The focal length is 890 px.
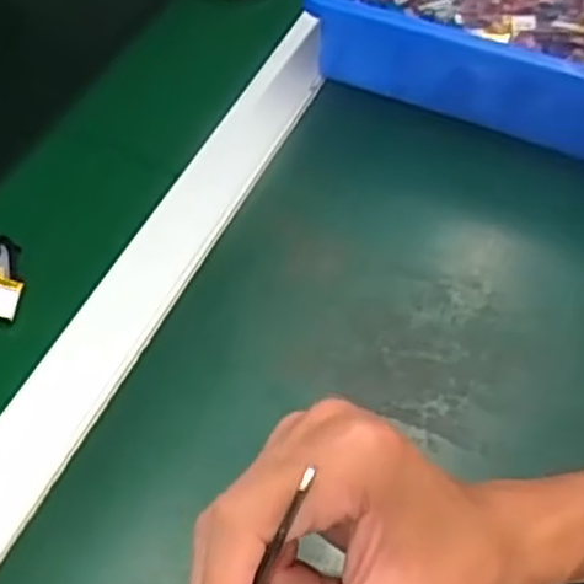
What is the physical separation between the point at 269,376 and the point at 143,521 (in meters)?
0.097

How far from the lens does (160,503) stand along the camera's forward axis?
0.391 m

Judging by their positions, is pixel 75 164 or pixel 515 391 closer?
pixel 515 391

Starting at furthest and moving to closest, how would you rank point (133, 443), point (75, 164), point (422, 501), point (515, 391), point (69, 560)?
point (75, 164) > point (515, 391) > point (133, 443) > point (69, 560) > point (422, 501)

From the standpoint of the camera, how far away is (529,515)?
0.318 m

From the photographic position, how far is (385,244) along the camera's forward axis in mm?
502

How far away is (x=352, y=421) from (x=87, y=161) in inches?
11.57

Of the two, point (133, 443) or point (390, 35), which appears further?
point (390, 35)

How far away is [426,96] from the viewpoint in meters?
0.564

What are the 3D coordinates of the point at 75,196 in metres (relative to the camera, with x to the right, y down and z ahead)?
(-0.125, -0.055, 0.504)

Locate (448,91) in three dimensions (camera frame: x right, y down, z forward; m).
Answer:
(0.091, -0.120, 0.554)

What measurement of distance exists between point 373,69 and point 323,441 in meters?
0.335

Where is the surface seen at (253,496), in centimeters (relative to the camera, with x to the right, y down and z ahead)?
(-1.2, 6.1, 26.4)

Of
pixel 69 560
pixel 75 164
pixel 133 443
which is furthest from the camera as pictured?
pixel 75 164

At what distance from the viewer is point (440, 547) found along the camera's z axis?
0.285 metres

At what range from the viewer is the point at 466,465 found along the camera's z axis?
16.61 inches

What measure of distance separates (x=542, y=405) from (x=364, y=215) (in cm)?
14.4

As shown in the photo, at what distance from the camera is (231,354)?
436 millimetres

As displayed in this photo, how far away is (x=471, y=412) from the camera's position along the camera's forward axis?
437mm

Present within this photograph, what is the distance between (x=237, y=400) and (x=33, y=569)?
0.126 metres

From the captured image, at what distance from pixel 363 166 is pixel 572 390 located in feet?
0.581

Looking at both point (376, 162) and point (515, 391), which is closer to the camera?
point (515, 391)

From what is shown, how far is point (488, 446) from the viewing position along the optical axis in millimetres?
428
